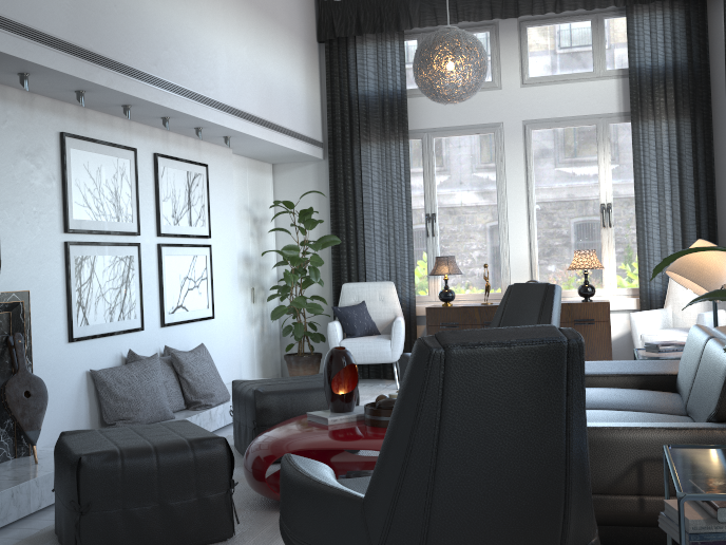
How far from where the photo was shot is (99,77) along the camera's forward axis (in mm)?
4445

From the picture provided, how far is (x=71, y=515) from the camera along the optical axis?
10.4 feet

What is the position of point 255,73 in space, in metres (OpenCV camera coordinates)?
(-0.75, -1.39, 6.51)

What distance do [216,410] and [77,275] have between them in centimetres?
128

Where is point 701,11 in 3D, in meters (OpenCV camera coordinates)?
(2.60, -2.01, 7.21)

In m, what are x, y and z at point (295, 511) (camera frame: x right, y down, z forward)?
(-0.17, 0.61, 2.41)

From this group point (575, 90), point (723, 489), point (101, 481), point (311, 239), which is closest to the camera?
point (723, 489)

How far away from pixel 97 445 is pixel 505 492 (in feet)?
5.83

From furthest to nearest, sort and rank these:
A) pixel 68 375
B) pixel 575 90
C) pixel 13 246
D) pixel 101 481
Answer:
pixel 575 90 > pixel 68 375 > pixel 13 246 > pixel 101 481

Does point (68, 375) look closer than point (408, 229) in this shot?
Yes

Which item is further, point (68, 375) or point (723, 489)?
point (68, 375)

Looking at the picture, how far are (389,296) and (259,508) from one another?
4.02 m

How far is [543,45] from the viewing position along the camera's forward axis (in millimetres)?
7626

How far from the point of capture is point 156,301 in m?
5.76

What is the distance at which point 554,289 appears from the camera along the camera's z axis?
5362 millimetres

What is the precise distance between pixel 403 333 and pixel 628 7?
3080 mm

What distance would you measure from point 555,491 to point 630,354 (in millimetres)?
5644

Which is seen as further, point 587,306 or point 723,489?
point 587,306

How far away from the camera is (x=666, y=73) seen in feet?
23.8

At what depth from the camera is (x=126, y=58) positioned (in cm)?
471

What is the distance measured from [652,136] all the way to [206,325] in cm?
372

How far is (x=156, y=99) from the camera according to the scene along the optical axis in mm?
5020

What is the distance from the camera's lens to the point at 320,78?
316 inches
